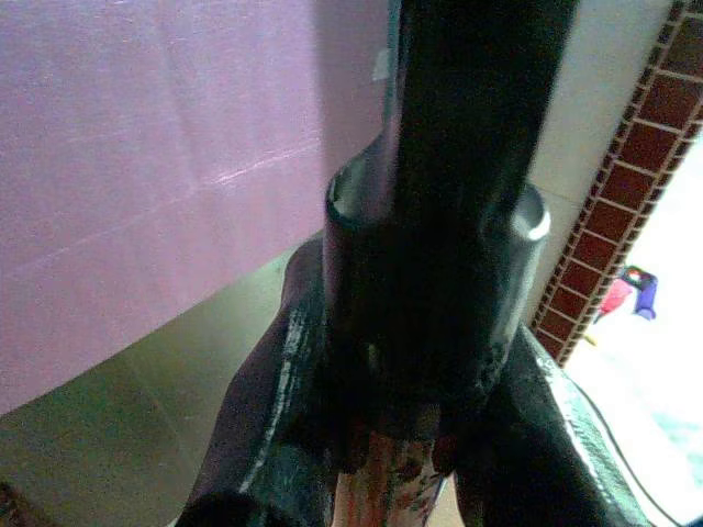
Prompt: Could you estimate how far pixel 82,23 is from the camera? Tell me briefly.
Response: About 295 millimetres from the camera.

Prompt: Is the gap between the camera and pixel 557,226 smaller than 1300 millimetres?
Response: yes

Prompt: Is pixel 159,293 more than 300 millimetres from where the picture was taken?
Response: yes

Prompt: What's the range from the camera to pixel 179,235? Answer in a sentence.
Response: It's roughly 424 millimetres from the lens.

Prompt: Can you tell me whether pixel 487,349 or pixel 219,294 is closer to the camera? Answer in a sentence.
Response: It looks like pixel 487,349 is nearer.

Prompt: Can you tell how far pixel 240,205 is from the camera? Answer in a sentence.
Response: Its depth is about 463 millimetres.

